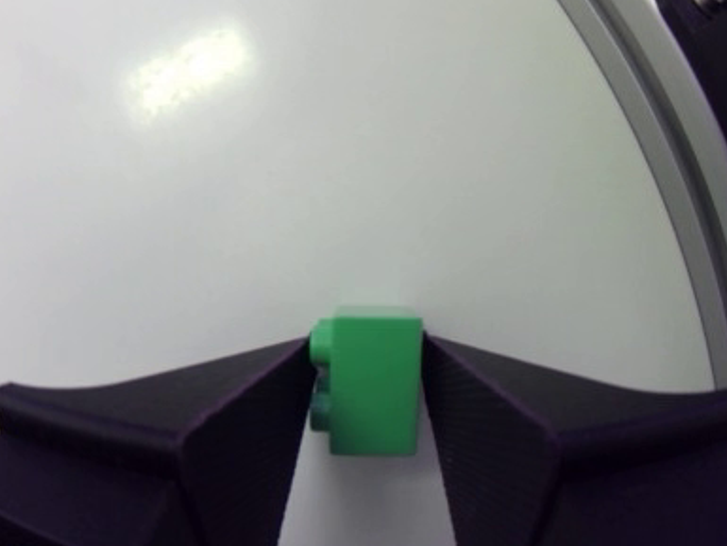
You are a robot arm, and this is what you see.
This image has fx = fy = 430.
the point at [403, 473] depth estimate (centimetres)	12
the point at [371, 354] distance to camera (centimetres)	10
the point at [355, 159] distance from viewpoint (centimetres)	12
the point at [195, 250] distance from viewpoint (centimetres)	12
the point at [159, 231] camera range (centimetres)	12
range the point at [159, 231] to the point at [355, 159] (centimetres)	6
